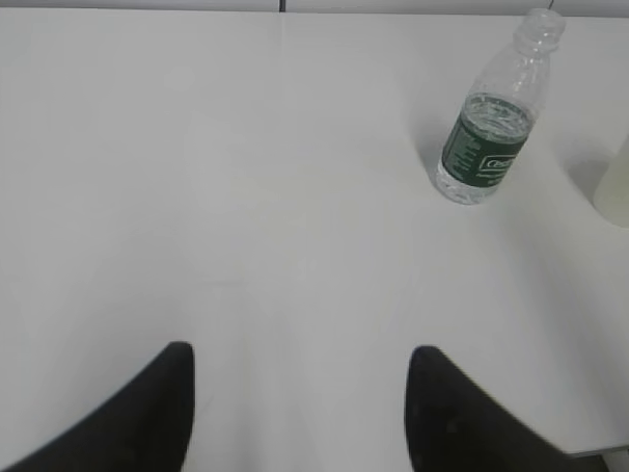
How far are you from the paper cup near 616,184? Measure from the fingertips. (in centimetres)

44.3 cm

